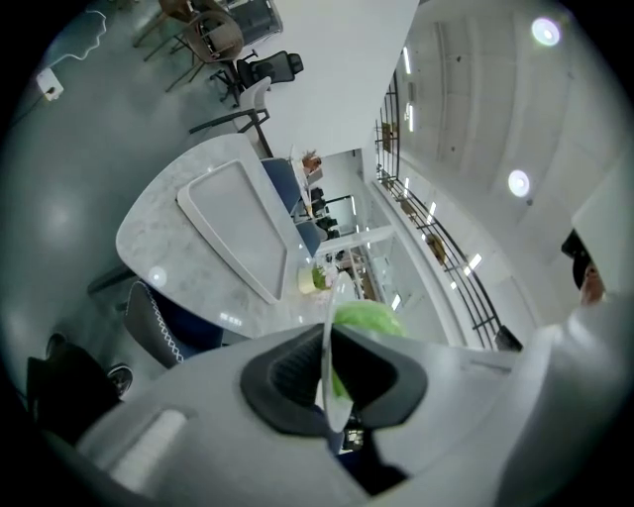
Q: How far into the scene is the spot at (332, 267), counting from the camera (m)?
A: approx. 0.74 m
Q: For the log: distance between the spot at (237, 185) and the spot at (197, 278) (m)?
A: approx. 0.28 m
Q: Tell me how far it is between the spot at (437, 326) and the spot at (450, 159). I need it in m.
A: approx. 5.52 m
